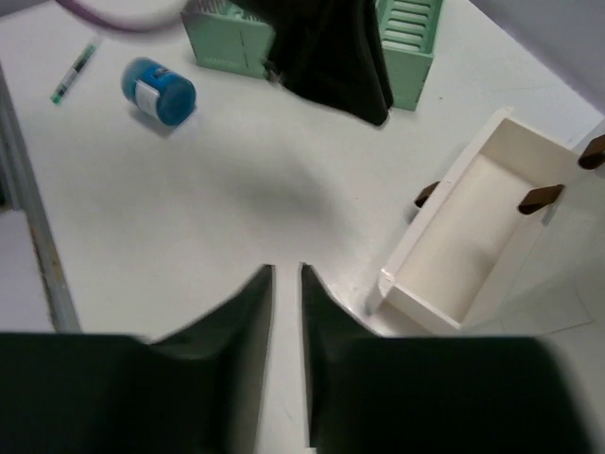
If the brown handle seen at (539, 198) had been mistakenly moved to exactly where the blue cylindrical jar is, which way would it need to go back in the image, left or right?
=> right
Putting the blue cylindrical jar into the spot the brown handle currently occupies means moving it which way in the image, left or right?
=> right
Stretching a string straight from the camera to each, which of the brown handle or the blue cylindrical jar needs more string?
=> the blue cylindrical jar
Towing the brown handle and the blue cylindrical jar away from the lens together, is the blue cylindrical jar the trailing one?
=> no
